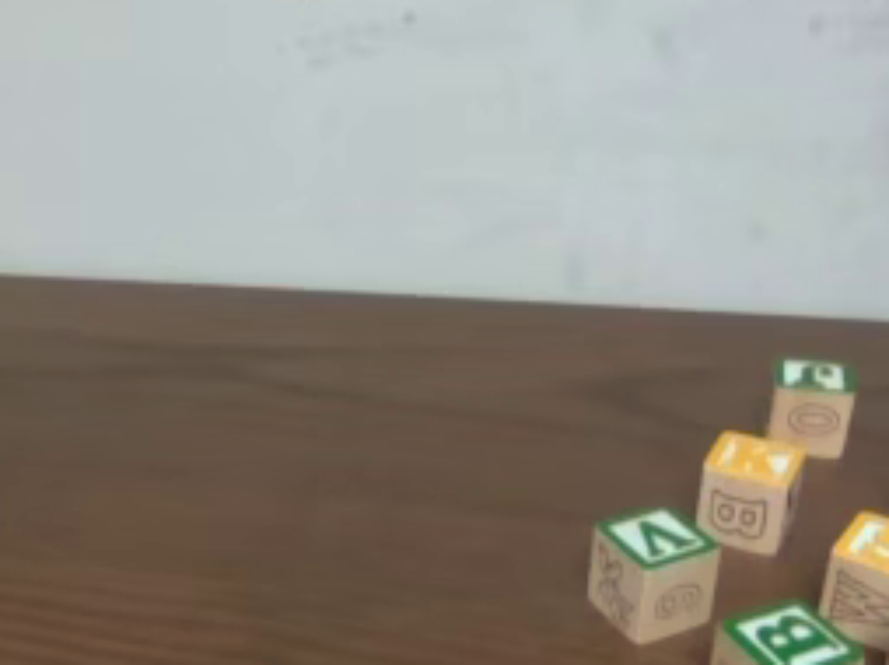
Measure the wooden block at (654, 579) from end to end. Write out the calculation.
Real size ≈ 4.3 cm
Endpoints: (654, 509), (654, 638)
Size in pixels = 638 − 509 = 129 px
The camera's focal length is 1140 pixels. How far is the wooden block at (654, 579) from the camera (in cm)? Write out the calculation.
Distance = focal length × real size / size in pixels = 1140 × 4.3 / 129 = 38.0 cm
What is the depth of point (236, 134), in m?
0.619
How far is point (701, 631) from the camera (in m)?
0.374
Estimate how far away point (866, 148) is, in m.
0.537
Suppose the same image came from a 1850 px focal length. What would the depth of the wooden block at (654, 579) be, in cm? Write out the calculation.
Distance = focal length × real size / size in pixels = 1850 × 4.3 / 129 = 61.7 cm
